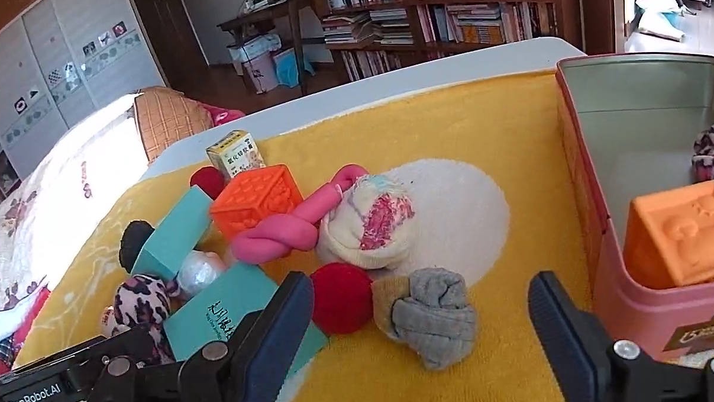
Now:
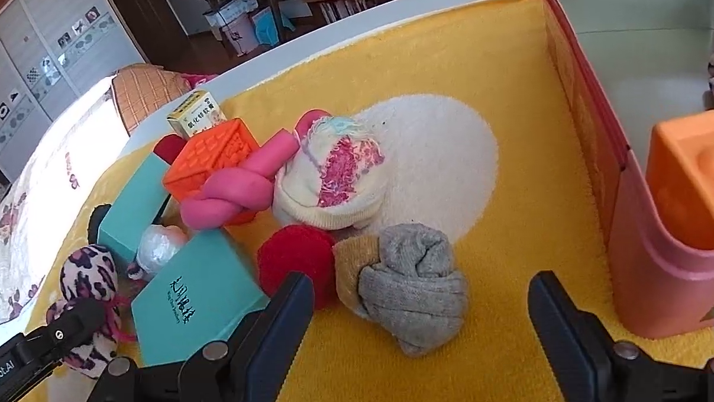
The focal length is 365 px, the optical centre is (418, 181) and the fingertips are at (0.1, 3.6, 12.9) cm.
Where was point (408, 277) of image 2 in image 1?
[432, 308]
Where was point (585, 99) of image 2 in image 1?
[582, 175]
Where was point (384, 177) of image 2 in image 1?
[414, 228]
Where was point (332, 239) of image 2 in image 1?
[370, 277]
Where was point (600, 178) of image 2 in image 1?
[589, 240]
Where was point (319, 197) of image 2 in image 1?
[361, 242]
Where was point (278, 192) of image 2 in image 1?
[324, 236]
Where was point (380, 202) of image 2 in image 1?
[409, 249]
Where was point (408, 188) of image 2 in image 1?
[433, 238]
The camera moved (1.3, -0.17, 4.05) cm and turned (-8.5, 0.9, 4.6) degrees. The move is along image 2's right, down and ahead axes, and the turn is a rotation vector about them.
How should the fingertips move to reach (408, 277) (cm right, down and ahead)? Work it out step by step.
Match in image 1: (432, 308)
Lens distortion: too large to triangulate
Estimated depth ≈ 12.8 cm
Right of the camera = (x - centre x) × depth / focal length = (408 - 418) × 12.8 / 365 = -0.4 cm
Down from the camera = (y - centre y) × depth / focal length = (277 - 181) × 12.8 / 365 = 3.4 cm
Offset = (right, down, depth) - fingertips = (-0.4, 3.4, 12.8) - (0.1, 3.6, 12.9) = (-0.5, -0.2, -0.1) cm
Between the fingers? yes
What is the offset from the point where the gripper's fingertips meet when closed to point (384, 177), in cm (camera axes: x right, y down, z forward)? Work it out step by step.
Match in image 1: (414, 228)
Lens distortion: small
With the camera's turn undone = (414, 228) rotated by (8.5, -0.9, -4.6) degrees = (410, 174)
Disparity in x = 410 - 384 = 26 px
Pixels from centre = 410 - 418 = -8 px
Depth = (focal length × move right - pixels from centre × move ahead) / disparity = (365 × 1.3 - (-8) × 4.05) / 26 = (474.5 - (-32.4)) / 26 = 506.9 / 26 = 19.5 cm
Right of the camera = (x - centre x) × depth / focal length = (384 - 418) × 19.5 / 365 = -1.8 cm
Down from the camera = (y - centre y) × depth / focal length = (177 - 181) × 19.5 / 365 = -0.2 cm
Offset = (right, down, depth) - fingertips = (-1.8, -0.2, 19.5) - (0.1, 3.6, 12.9) = (-1.9, -3.8, 6.6) cm
Between the fingers? no
